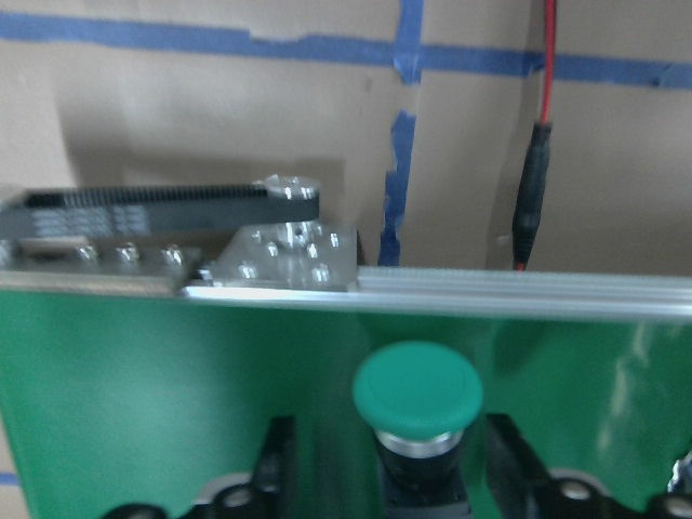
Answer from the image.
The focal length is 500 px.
- does the camera sit more than 37 cm from the spot at (47, 49)
Write 1 for yes and 0 for no.
- 0
- Tell me how far into the scene the spot at (520, 43) sits, measured from the camera.
- 21.3 cm
- Of the spot at (157, 282) and the spot at (302, 145), which has the smaller depth?
- the spot at (157, 282)
- is the spot at (665, 53) more distant from the lens than the spot at (60, 315)
Write 1 for yes and 0 for no.
- 1
- Looking at this photo, what's the depth of the spot at (65, 280)?
- 17.2 cm
